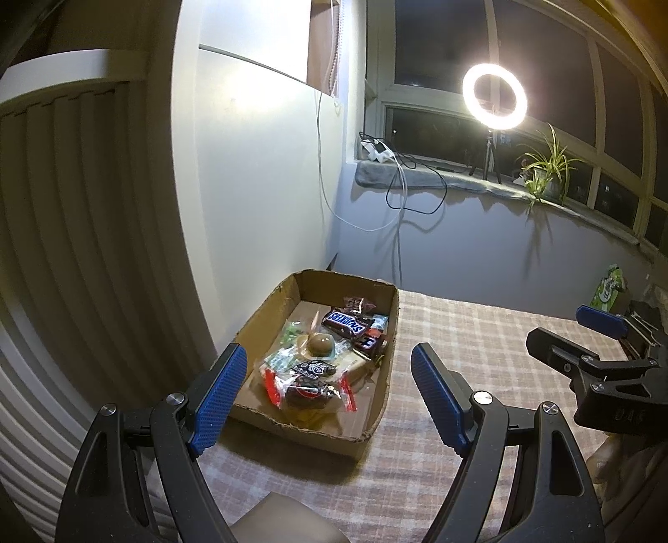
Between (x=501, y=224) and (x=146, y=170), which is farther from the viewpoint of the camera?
(x=501, y=224)

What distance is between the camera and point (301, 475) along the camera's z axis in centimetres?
19.0

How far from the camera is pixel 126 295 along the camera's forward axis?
10.45 inches

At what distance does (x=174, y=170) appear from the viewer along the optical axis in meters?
0.188

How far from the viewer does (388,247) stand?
858 mm

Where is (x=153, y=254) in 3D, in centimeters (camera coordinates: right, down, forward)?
(-20.8, -2.7, 25.1)

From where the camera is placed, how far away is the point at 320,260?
0.741 m

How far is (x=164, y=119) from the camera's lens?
6.39 inches

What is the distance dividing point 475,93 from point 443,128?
63.2cm

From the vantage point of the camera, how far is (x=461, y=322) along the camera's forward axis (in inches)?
15.61

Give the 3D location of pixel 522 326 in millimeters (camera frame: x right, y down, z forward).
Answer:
(367, 93, 380)

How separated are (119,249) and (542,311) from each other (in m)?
1.242

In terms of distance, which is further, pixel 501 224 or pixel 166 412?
pixel 501 224

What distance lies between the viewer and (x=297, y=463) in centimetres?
20.1

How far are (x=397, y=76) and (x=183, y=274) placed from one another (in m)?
1.550

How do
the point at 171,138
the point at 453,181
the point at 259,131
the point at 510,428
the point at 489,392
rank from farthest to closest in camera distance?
the point at 453,181, the point at 259,131, the point at 489,392, the point at 171,138, the point at 510,428

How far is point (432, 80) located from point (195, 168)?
1.525 metres
